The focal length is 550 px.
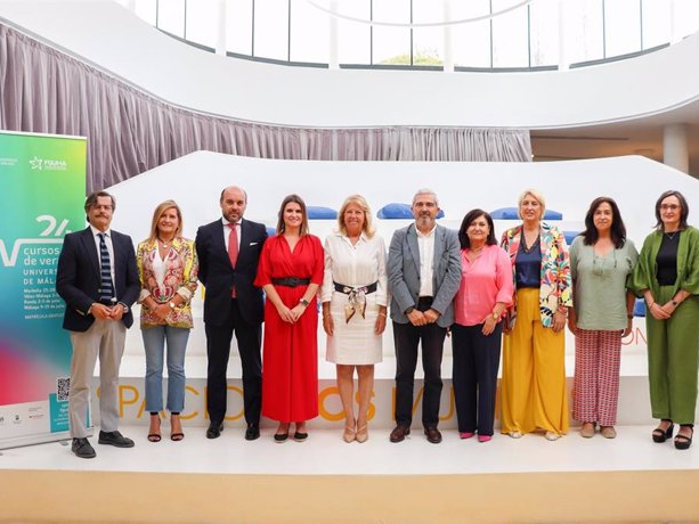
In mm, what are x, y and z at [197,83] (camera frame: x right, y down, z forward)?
(-2543, -2991, 9183)

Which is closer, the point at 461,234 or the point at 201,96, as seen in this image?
the point at 461,234

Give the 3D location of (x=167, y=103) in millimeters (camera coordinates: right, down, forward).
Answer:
(-2900, -2528, 8700)

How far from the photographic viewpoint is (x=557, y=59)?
35.7ft

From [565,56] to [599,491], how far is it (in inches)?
389

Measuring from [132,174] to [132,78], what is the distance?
4.60 feet

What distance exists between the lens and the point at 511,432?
11.0 ft

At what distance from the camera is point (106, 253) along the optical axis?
3.10m

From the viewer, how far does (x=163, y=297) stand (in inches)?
126

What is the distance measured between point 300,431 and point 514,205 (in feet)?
21.0

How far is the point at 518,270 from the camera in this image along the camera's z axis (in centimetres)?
336

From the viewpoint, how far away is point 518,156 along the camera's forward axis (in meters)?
10.3

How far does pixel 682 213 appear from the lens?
317 cm

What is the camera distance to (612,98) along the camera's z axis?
9.89 meters

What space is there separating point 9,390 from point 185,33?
8184 millimetres

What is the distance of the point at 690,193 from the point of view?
758 centimetres

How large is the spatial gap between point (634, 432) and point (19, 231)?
154 inches

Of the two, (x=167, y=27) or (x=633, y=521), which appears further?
(x=167, y=27)

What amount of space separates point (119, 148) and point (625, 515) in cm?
746

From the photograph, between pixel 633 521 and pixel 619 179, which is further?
pixel 619 179

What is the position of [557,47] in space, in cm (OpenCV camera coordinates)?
(406, -421, 1085)

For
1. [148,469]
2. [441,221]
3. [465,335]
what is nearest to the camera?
[148,469]

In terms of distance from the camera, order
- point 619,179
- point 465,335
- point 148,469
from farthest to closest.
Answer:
point 619,179 > point 465,335 > point 148,469
